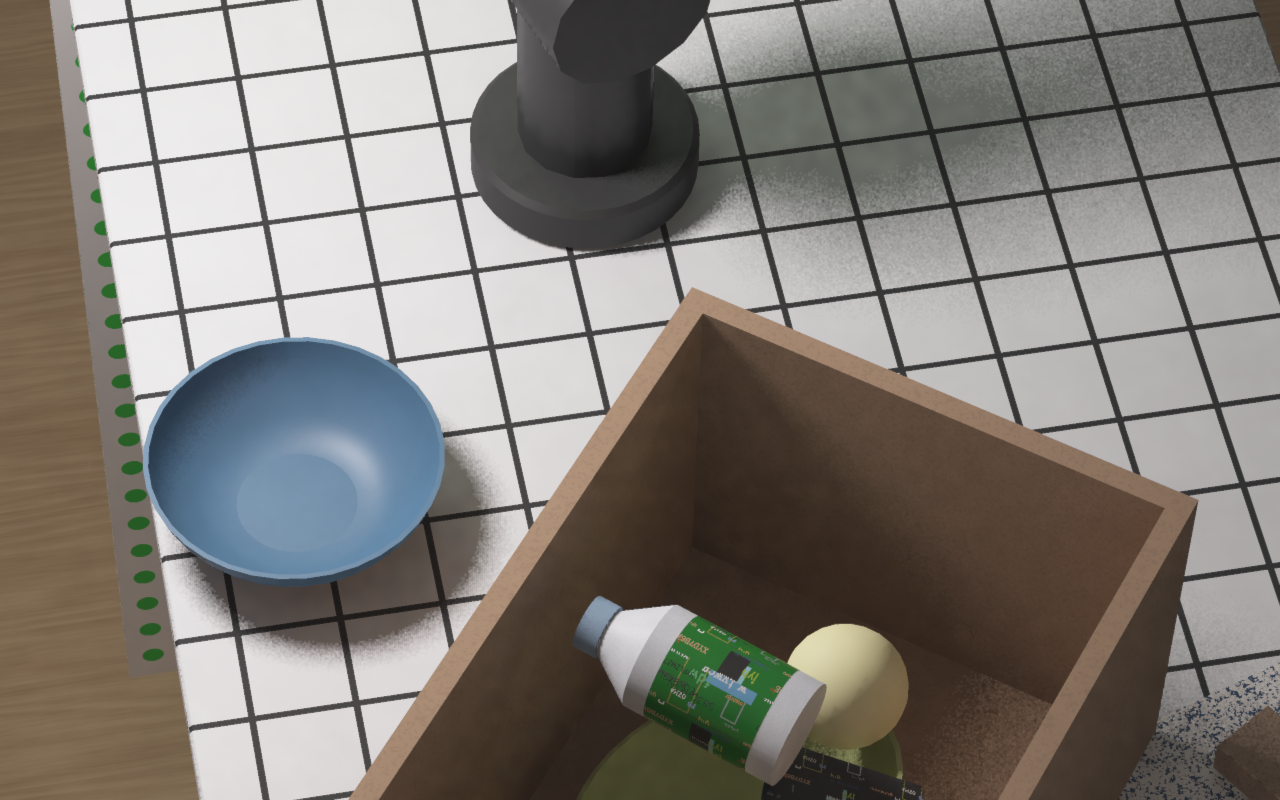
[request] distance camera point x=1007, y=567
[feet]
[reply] 8.7 feet.
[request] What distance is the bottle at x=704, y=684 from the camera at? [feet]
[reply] 8.2 feet.
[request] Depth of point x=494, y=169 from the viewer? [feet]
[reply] 9.6 feet.
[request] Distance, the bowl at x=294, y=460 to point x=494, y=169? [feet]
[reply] 0.8 feet.
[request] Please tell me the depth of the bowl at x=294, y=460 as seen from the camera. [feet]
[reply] 9.3 feet.
